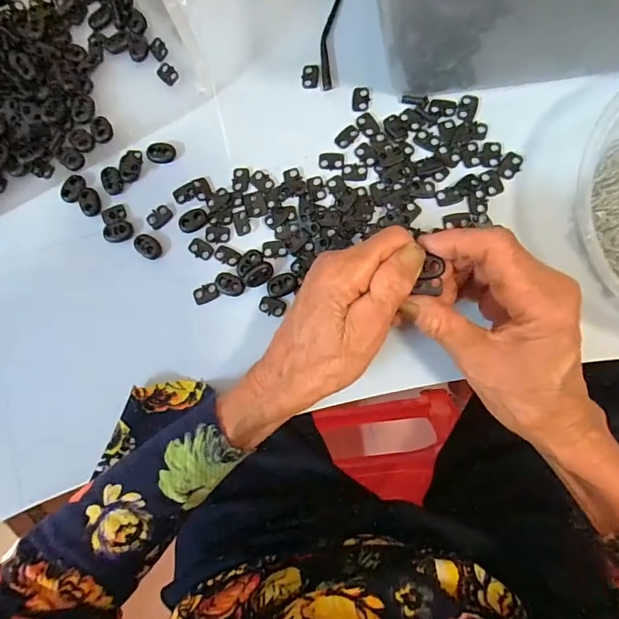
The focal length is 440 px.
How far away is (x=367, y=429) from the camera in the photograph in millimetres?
964

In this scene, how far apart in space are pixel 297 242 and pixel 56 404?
451 millimetres

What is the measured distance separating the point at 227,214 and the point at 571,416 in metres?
0.250

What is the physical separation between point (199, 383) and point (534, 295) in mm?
214

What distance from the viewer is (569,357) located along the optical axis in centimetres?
22.1

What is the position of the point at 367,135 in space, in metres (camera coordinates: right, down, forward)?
(0.042, -0.125, 0.317)

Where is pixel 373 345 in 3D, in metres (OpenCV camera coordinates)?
(0.033, 0.019, 0.230)

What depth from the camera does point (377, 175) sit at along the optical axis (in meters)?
0.311

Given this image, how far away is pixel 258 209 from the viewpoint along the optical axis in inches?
12.49

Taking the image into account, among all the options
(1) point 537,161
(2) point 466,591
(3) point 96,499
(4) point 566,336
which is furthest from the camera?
(2) point 466,591

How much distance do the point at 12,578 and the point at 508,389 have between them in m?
0.290

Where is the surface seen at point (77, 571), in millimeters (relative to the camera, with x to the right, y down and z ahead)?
(-132, 148, 249)

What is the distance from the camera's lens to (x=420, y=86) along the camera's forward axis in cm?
30.9

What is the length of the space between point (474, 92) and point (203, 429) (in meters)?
0.288

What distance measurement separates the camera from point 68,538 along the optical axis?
0.251 metres

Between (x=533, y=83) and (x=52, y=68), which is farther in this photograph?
(x=52, y=68)

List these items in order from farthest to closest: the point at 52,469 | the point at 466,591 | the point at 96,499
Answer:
the point at 52,469, the point at 466,591, the point at 96,499

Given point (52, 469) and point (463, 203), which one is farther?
point (52, 469)

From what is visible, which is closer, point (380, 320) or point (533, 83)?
point (380, 320)

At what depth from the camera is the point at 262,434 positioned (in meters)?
0.261

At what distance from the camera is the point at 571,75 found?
29.4 centimetres

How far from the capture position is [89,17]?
1.154 feet

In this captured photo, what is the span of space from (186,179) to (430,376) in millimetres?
225
